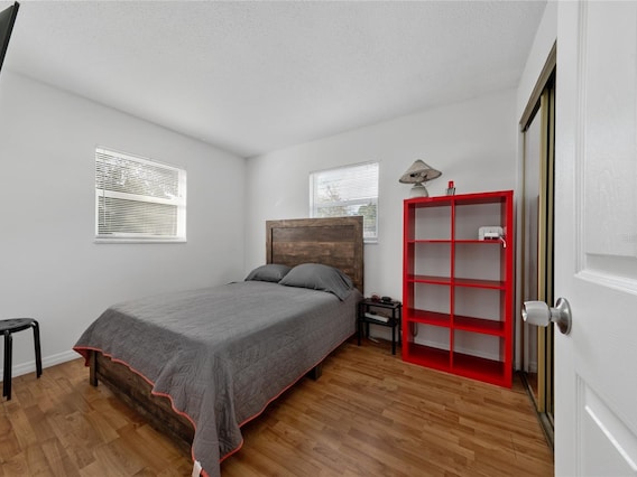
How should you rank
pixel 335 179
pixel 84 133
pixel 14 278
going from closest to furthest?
pixel 14 278, pixel 84 133, pixel 335 179

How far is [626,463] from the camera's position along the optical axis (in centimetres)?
38

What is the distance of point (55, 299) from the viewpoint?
2269mm

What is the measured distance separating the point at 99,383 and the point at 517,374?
346cm

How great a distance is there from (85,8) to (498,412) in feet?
12.0

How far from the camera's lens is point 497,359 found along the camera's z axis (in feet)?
8.32

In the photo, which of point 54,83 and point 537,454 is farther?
point 54,83

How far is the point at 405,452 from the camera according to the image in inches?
57.5

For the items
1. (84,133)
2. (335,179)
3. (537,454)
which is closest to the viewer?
(537,454)

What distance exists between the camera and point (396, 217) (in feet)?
9.85

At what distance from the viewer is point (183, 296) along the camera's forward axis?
238 centimetres

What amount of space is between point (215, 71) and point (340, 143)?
5.62 feet

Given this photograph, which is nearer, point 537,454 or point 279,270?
point 537,454

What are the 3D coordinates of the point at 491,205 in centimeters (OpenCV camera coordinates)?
(159, -31, 253)

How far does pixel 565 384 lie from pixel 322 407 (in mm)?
1570

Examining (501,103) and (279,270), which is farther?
(279,270)

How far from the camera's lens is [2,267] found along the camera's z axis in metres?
2.00

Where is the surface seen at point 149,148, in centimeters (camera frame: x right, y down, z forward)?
(-198, -105, 295)

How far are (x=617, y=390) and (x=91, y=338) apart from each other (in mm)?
2695

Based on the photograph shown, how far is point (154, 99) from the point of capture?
2.47 m

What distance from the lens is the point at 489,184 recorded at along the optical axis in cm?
257

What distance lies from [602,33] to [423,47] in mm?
1815

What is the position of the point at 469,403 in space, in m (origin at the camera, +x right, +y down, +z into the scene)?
(1.05, 1.16, 1.92)
